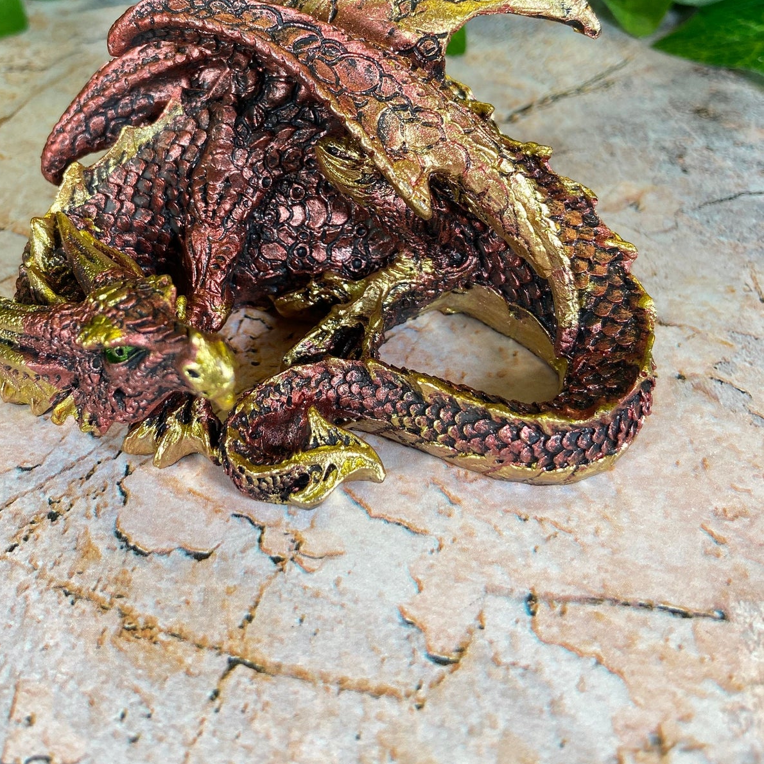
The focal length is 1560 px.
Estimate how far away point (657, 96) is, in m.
0.351
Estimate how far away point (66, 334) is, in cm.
25.2
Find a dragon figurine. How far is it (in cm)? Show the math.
Position in the image: (319, 235)
Edges: (32, 220), (635, 279)
Size in pixels = sqrt((635 - 32)^2 + (279 - 220)^2) = 606 px
Real size ≈ 10.3 cm
Distance = focal length * real size / size in pixels = 1560 * 10.3 / 606 = 26.5 cm
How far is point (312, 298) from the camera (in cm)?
28.1
